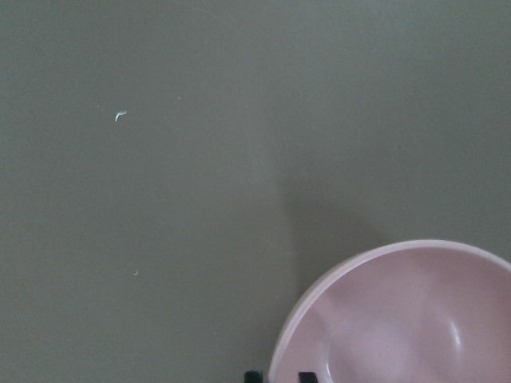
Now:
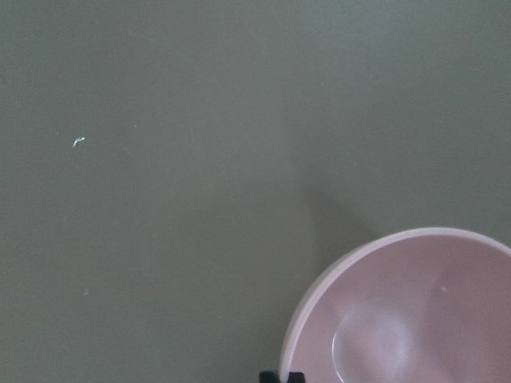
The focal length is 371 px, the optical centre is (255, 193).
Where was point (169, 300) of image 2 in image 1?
[317, 251]
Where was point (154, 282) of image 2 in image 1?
[297, 231]
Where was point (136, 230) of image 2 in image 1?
[269, 174]
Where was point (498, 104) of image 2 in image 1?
out of view
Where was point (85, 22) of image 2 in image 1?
out of view
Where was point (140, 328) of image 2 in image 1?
[289, 286]
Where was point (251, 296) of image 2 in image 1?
[411, 237]
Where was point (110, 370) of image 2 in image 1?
[262, 338]
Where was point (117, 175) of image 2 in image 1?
[238, 112]
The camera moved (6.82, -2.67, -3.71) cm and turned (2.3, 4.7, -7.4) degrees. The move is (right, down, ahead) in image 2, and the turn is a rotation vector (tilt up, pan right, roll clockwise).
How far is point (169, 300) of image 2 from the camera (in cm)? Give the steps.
In image 1: (317, 251)
Lens distortion: small
Without the rotation = (317, 251) rotated by (-2.3, -4.7, 7.4) degrees = (278, 271)
Parallax in x = 278 - 169 = 109 px
Pixels from centre = 278 - 255 = 23 px
Depth = (focal length * move right - pixels from centre * move ahead) / parallax = (371 * 6.82 - 23 * (-3.71)) / 109 = (2530.22 - (-85.33)) / 109 = 2615.55 / 109 = 24.0 cm
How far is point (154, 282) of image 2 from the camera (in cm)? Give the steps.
In image 1: (297, 231)
Lens distortion: small
Without the rotation = (297, 231) rotated by (-2.3, -4.7, 7.4) degrees = (260, 249)
Parallax in x = 260 - 154 = 106 px
Pixels from centre = 260 - 255 = 5 px
Depth = (focal length * move right - pixels from centre * move ahead) / parallax = (371 * 6.82 - 5 * (-3.71)) / 106 = (2530.22 - (-18.55)) / 106 = 2548.77 / 106 = 24.0 cm
